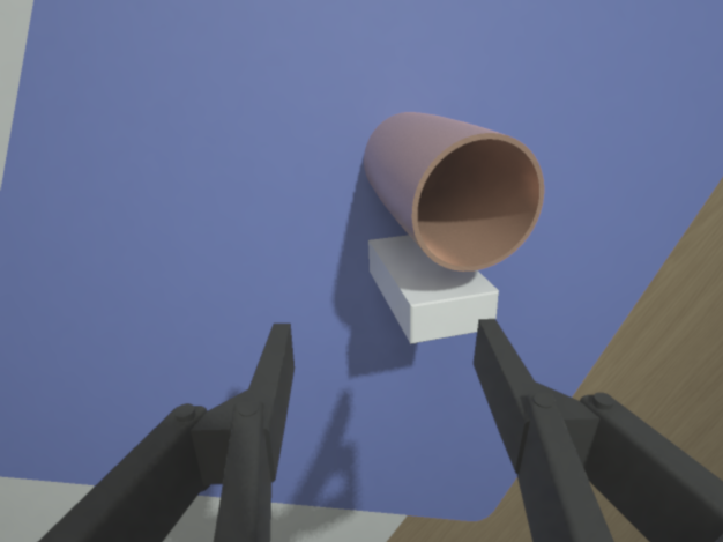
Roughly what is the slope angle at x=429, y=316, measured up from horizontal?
0 deg
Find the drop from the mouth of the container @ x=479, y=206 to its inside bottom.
89 mm
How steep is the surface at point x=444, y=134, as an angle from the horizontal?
90 deg
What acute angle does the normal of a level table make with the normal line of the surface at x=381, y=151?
88 deg
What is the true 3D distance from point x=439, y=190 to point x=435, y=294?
75 mm
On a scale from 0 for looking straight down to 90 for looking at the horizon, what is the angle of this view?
28 deg
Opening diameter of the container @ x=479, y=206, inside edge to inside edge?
51 mm
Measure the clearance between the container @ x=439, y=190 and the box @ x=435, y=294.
18 mm
